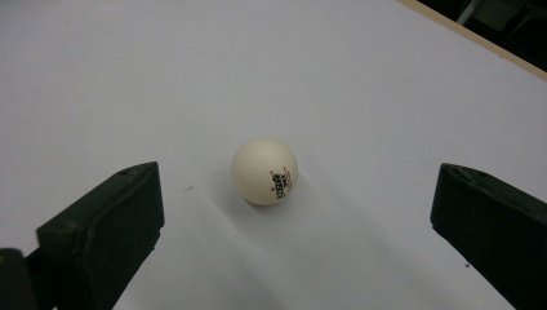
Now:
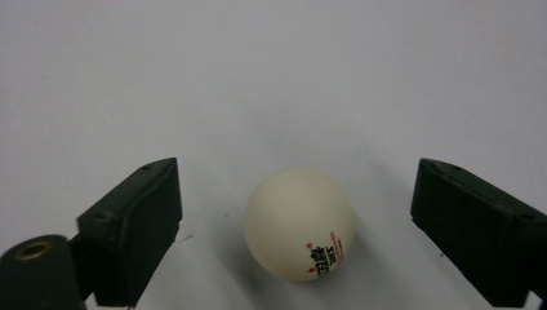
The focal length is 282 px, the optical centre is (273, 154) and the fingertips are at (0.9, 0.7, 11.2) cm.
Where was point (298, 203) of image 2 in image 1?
[264, 152]
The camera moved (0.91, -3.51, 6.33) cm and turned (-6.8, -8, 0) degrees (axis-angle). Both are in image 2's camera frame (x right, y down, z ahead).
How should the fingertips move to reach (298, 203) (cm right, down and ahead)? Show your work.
Match in image 1: (264, 152)
Lens distortion: small
Without the rotation = (264, 152) rotated by (6.8, 8, 0) degrees = (304, 118)
Disparity in y = 118 − 203 = -85 px
Pixels from centre = 118 − 154 = -36 px
Depth = (focal length × move down − pixels from centre × move ahead) / disparity = (282 × (-3.51) − (-36) × 6.33) / (-85) = (-989.82 − (-227.88)) / (-85) = -761.94 / (-85) = 9.0 cm
Right of the camera = (x − centre x) × depth / focal length = (298 − 273) × 9.0 / 282 = 0.8 cm
Down from the camera = (y − centre y) × depth / focal length = (203 − 154) × 9.0 / 282 = 1.6 cm
From the fingertips = (right, down, depth) − fingertips = (0.8, 1.6, 9.0) − (0.9, 0.7, 11.2) = (-0.1, 0.9, -2.2) cm
Between the fingers? yes
